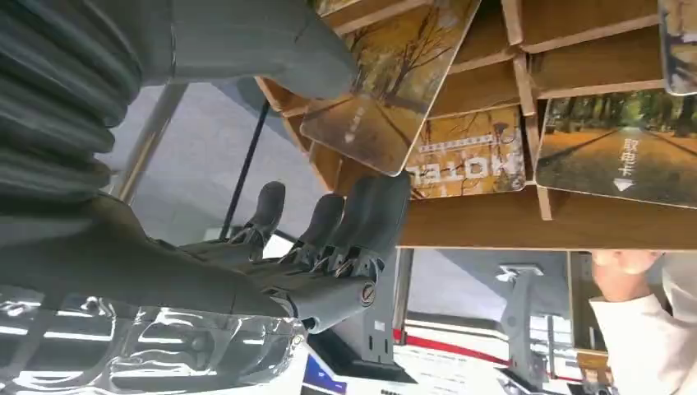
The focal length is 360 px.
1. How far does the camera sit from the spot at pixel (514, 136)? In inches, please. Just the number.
5.6
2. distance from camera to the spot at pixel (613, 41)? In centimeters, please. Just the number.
10.7
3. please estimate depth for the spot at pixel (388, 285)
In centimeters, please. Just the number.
139.4
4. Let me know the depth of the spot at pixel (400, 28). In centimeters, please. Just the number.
12.9
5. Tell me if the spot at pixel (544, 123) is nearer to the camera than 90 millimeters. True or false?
False
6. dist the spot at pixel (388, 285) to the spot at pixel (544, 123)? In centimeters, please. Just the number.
131.6
